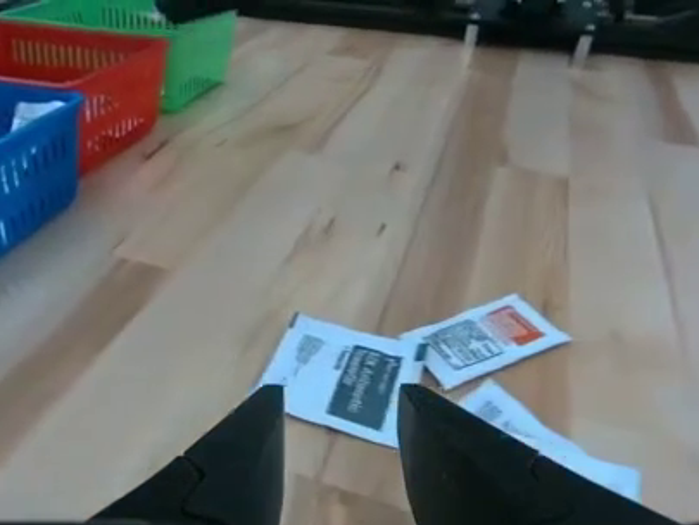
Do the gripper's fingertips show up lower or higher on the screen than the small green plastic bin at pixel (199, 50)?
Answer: lower
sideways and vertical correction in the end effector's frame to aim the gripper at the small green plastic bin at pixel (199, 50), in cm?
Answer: 8.0 to the left, 9.9 up
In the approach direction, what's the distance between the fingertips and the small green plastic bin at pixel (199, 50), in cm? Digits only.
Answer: 35.3
